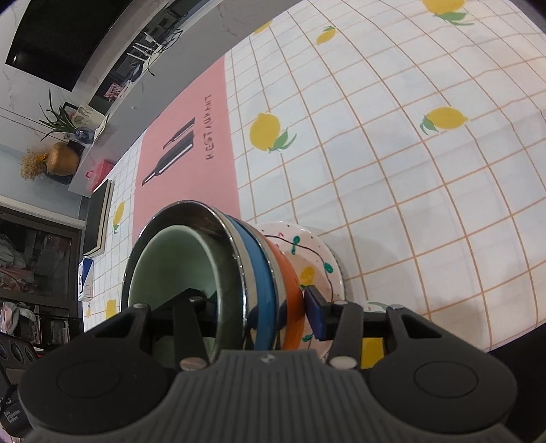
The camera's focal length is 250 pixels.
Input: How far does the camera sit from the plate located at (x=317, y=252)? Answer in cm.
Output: around 21.2 centimeters
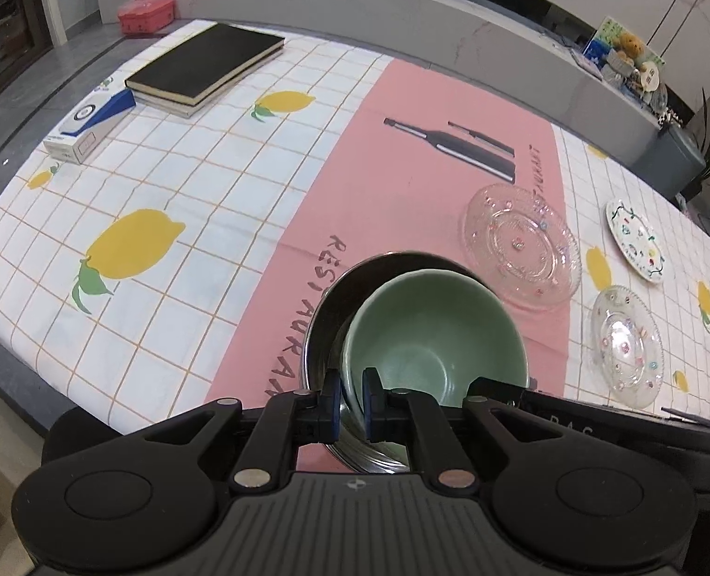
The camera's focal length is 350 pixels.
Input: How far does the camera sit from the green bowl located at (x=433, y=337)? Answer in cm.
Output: around 19.0 centimeters
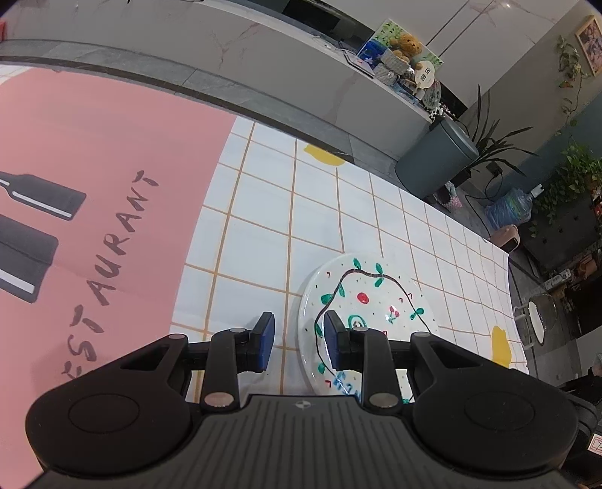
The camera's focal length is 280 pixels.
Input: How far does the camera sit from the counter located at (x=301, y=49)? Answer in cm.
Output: around 93.4 centimeters
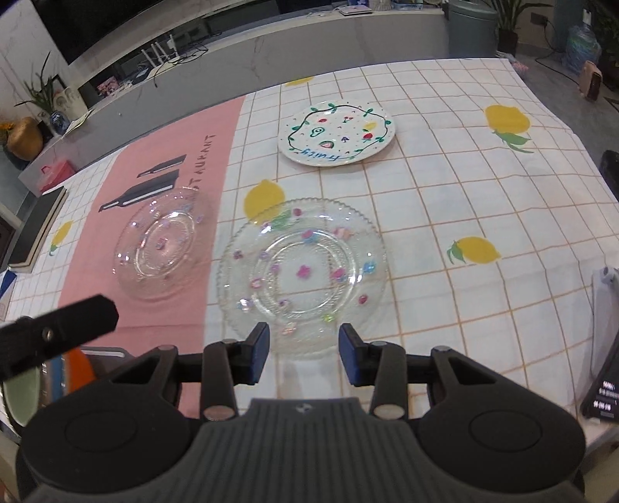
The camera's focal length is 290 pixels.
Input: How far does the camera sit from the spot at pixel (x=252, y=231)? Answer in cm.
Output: around 29.2 centimeters
